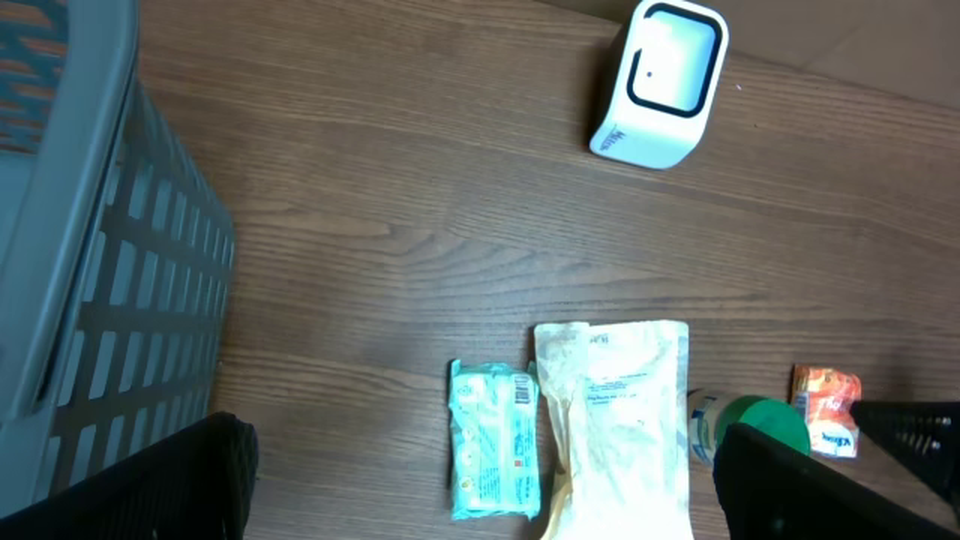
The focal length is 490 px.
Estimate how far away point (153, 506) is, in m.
0.070
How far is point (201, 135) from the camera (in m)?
0.414
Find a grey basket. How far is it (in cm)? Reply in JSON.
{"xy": [117, 227], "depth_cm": 18.3}
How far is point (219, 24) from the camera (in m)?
0.431
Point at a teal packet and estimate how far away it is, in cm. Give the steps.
Pixel: (495, 390)
Opposite edges: (452, 439), (534, 439)
Size in pixels = 534 - 452 = 82 px
True size: about 6.7 cm
Distance = focal length * true size / size in pixels = 490 * 6.7 / 82 = 40.0 cm
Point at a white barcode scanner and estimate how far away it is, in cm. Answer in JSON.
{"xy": [668, 50], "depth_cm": 41.4}
